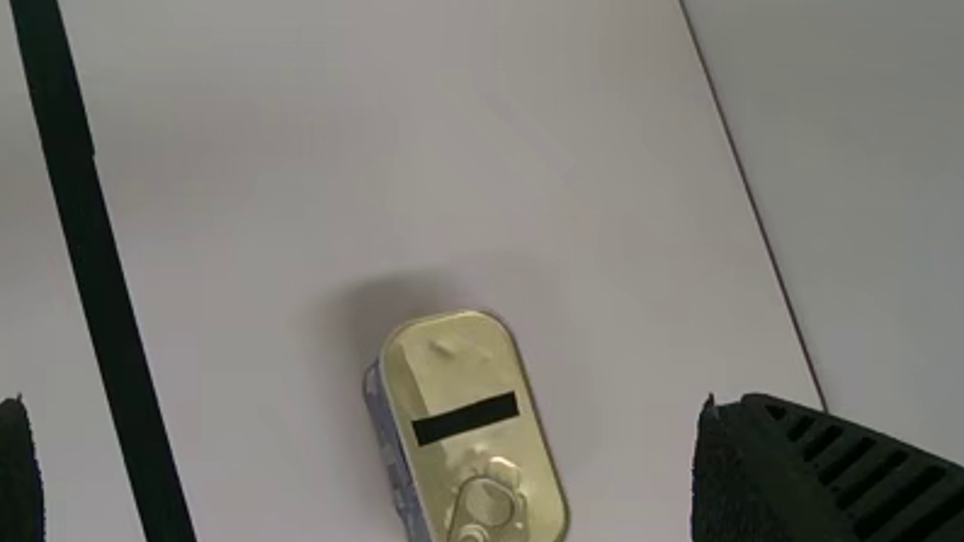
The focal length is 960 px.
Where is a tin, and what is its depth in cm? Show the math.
Position in the image: (479, 438)
Edge pixels: (390, 468), (540, 419)
Size in pixels = √((540 - 390)² + (468 - 419)²) = 158 px
Actual size ≈ 6.1 cm
Depth = focal length × actual size / size in pixels = 960 × 6.1 / 158 = 37.1 cm
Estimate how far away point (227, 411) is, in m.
0.384
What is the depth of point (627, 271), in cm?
45.0
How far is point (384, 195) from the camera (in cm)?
42.3
